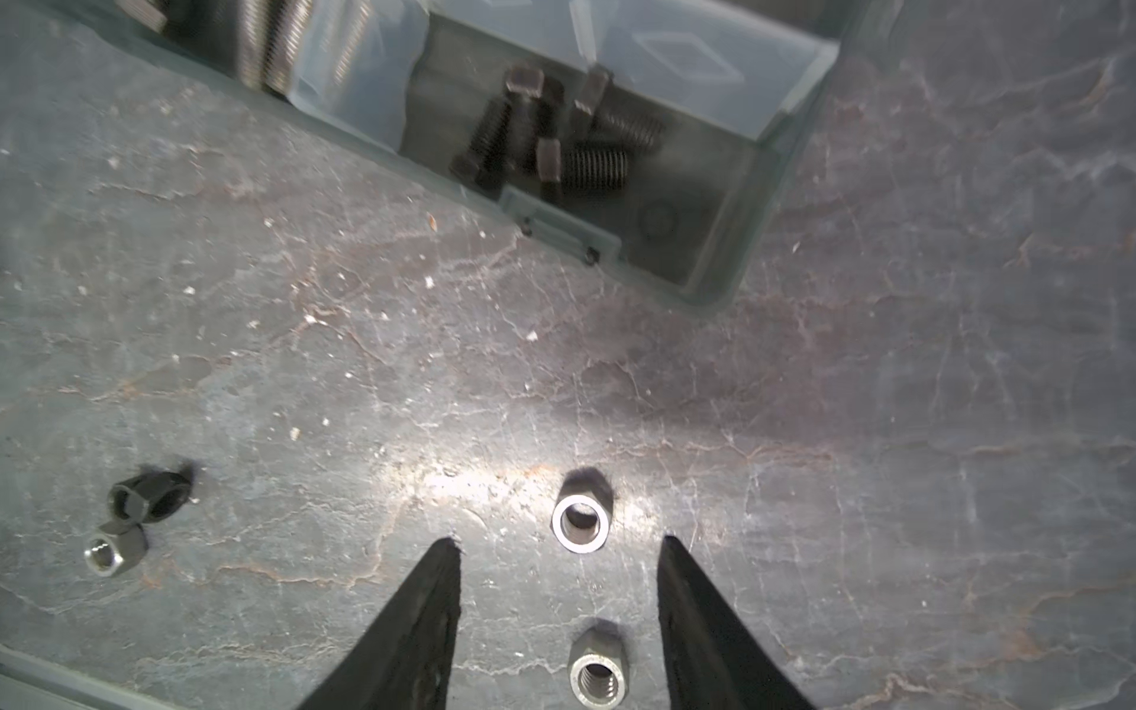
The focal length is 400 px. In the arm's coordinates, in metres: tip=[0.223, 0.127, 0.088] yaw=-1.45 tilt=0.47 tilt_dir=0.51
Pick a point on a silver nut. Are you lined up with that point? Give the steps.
Silver nut: at (116, 543)
Spot straight below the gripper: (589, 456)
Offset right in the image ≈ -0.249 m
Offset up in the image ≈ -0.052 m
Image right, in the arm's axes = (cos(yaw), sin(yaw)) = (cos(-1.45), sin(-1.45)) = (0.121, -0.993)
Image up, in the arm's axes = (-sin(yaw), cos(yaw)) = (0.993, 0.121)
Move = offset right × image right + offset up × image up = -0.249 × (0.121, -0.993) + (-0.052) × (0.993, 0.121) = (-0.082, 0.241) m
Goal = tip + move = (0.223, 0.127) + (-0.082, 0.241) = (0.141, 0.368) m
Distance to move = √((-0.082)² + 0.241²) = 0.255 m
Lined up (within 0.02 m)? 0.255 ≥ 0.02, so no
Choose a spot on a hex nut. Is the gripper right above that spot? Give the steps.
Hex nut: at (581, 513)
Spot straight below the gripper: (589, 456)
Offset right in the image ≈ -0.004 m
Offset up in the image ≈ -0.024 m
Image right, in the arm's axes = (cos(yaw), sin(yaw)) = (cos(-1.45), sin(-1.45)) = (0.121, -0.993)
Image up, in the arm's axes = (-sin(yaw), cos(yaw)) = (0.993, 0.121)
Move = offset right × image right + offset up × image up = -0.004 × (0.121, -0.993) + (-0.024) × (0.993, 0.121) = (-0.024, 0.001) m
Goal = tip + move = (0.223, 0.127) + (-0.024, 0.001) = (0.199, 0.128) m
Distance to move = √((-0.024)² + 0.001²) = 0.024 m
Lined up (within 0.02 m)? 0.024 ≥ 0.02, so no
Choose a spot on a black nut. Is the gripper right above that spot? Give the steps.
Black nut: at (144, 499)
Spot straight below the gripper: (589, 456)
Offset right in the image ≈ -0.214 m
Offset up in the image ≈ -0.024 m
Image right, in the arm's axes = (cos(yaw), sin(yaw)) = (cos(-1.45), sin(-1.45)) = (0.121, -0.993)
Image up, in the arm's axes = (-sin(yaw), cos(yaw)) = (0.993, 0.121)
Move = offset right × image right + offset up × image up = -0.214 × (0.121, -0.993) + (-0.024) × (0.993, 0.121) = (-0.050, 0.210) m
Goal = tip + move = (0.223, 0.127) + (-0.050, 0.210) = (0.173, 0.337) m
Distance to move = √((-0.050)² + 0.210²) = 0.216 m
Lined up (within 0.02 m)? 0.216 ≥ 0.02, so no
